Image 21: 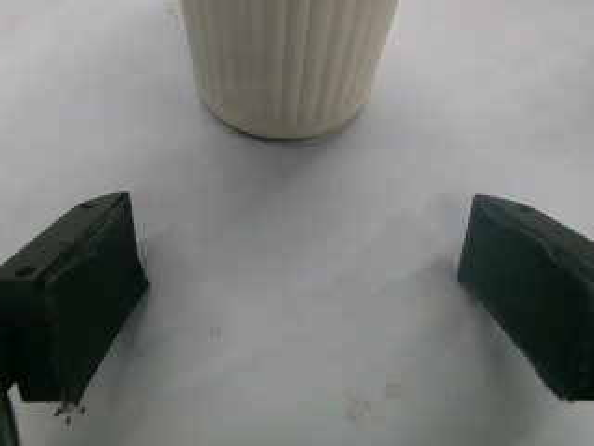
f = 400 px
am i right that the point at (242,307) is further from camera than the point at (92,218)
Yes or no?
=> Yes.
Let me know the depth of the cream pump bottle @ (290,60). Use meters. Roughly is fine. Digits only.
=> 0.09
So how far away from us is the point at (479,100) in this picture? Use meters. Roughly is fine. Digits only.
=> 0.13
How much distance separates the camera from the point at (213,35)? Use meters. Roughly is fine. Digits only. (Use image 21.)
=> 0.09
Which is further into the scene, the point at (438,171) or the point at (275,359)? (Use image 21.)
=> point at (438,171)
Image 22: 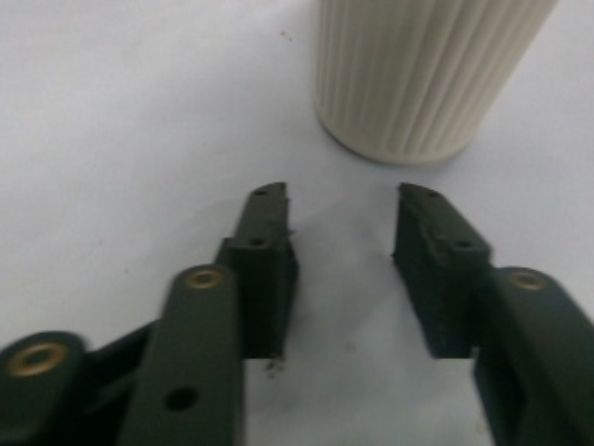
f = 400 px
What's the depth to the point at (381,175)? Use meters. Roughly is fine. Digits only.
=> 0.12
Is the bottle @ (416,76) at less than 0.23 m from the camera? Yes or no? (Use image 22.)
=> Yes.
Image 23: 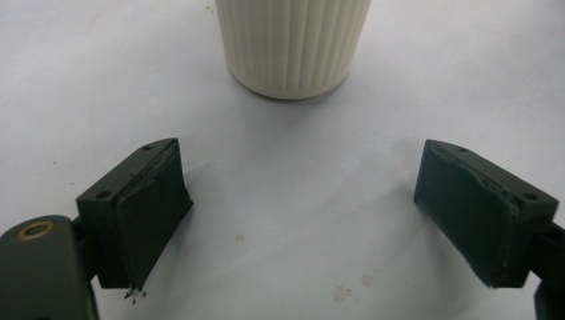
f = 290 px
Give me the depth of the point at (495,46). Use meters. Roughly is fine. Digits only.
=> 0.14
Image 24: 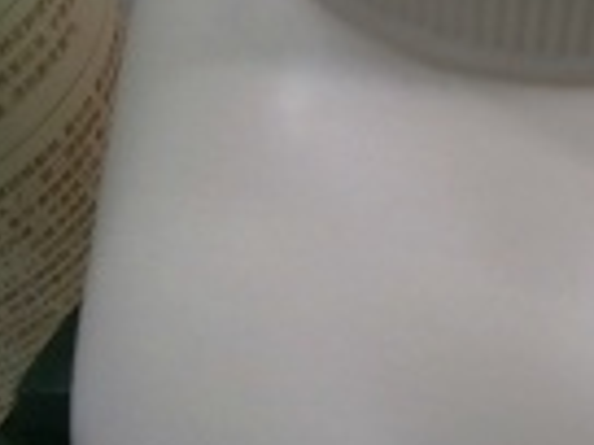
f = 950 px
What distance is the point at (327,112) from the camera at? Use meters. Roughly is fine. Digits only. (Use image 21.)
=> 0.11
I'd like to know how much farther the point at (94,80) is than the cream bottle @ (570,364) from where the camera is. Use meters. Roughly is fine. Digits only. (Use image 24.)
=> 0.06
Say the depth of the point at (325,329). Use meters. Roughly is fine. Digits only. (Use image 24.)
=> 0.06
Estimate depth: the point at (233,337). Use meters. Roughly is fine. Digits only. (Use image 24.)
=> 0.06
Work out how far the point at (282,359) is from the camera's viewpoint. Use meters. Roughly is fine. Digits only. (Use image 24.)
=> 0.06
